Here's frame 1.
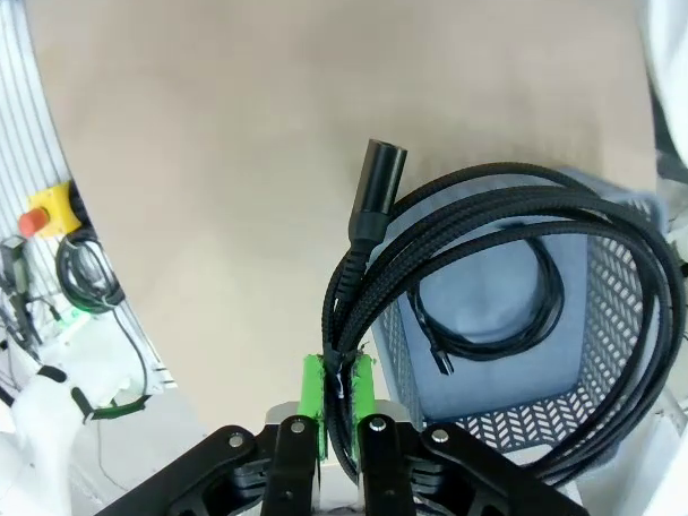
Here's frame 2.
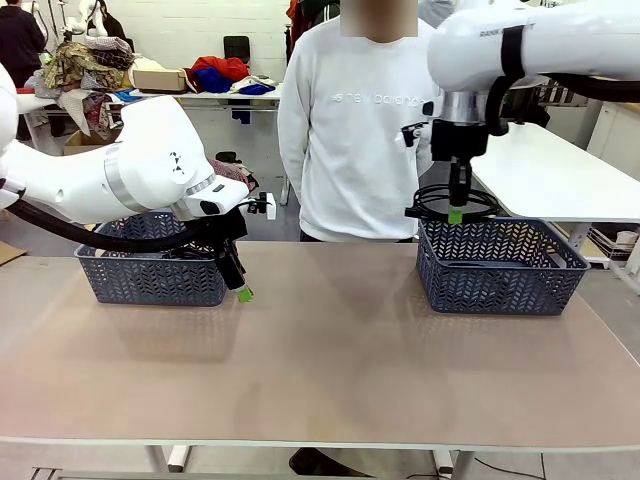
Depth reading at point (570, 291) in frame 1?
Its depth is about 383mm.
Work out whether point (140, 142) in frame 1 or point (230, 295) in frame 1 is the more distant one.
Farther: point (230, 295) in frame 1
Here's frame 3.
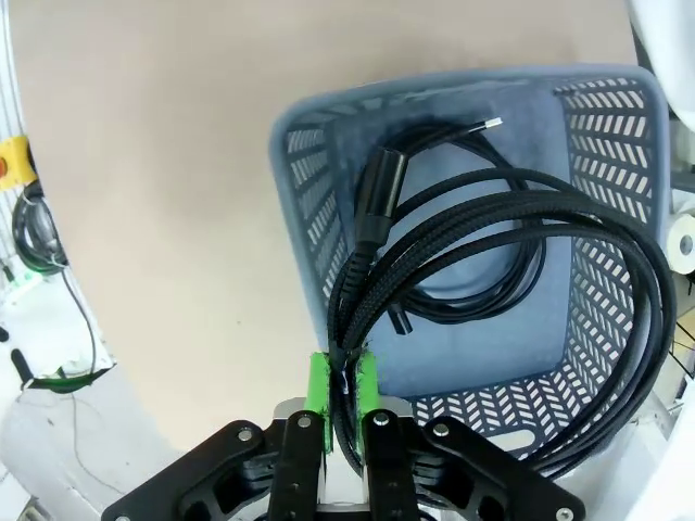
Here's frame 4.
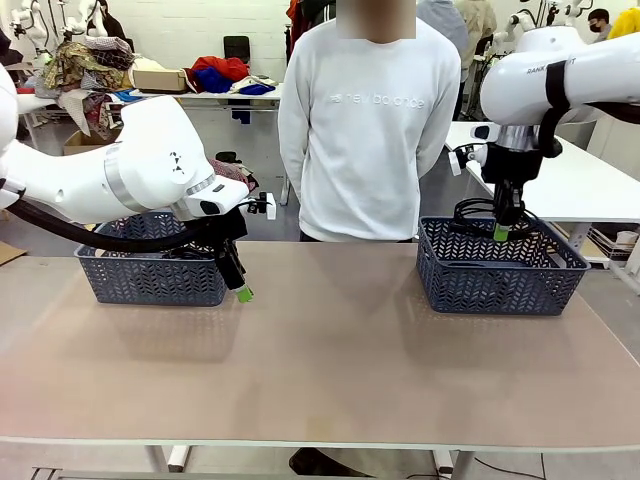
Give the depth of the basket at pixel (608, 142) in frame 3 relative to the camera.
Its depth is about 219mm.
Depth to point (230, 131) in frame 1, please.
I'd say 349mm.
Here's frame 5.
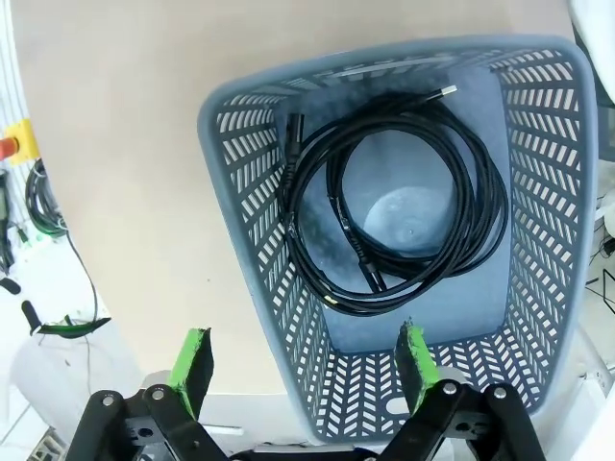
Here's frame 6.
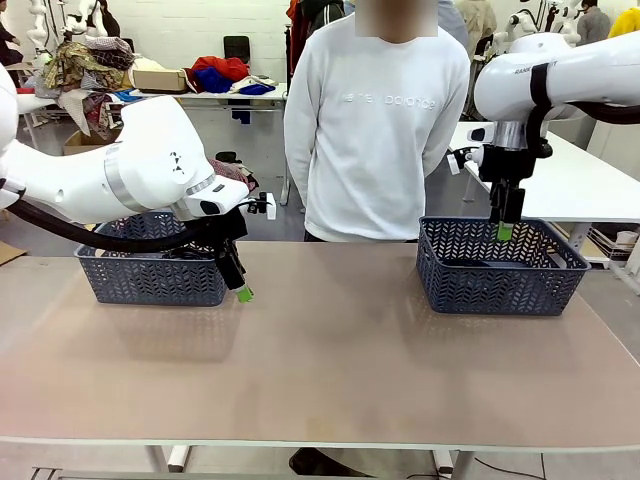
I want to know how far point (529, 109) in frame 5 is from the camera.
It's roughly 206mm from the lens.
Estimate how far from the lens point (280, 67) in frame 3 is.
Roughly 276mm.
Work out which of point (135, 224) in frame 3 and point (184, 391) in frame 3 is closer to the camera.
Going with point (135, 224) in frame 3.
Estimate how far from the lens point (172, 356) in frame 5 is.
The depth is 442mm.
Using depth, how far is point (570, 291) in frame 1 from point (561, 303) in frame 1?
The distance is about 19mm.
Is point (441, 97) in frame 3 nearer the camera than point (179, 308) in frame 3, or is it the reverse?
It looks like point (441, 97) in frame 3 is nearer.
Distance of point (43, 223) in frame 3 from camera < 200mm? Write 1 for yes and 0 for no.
0
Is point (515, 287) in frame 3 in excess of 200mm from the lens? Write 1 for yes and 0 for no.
1
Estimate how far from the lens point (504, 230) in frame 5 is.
295mm.
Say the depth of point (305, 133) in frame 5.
About 286mm from the camera.
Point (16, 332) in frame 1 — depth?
665mm or so.
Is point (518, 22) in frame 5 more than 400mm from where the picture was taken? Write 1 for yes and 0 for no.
0
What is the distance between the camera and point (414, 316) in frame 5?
Approximately 352mm.
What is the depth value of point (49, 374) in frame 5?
Its depth is about 2189mm.
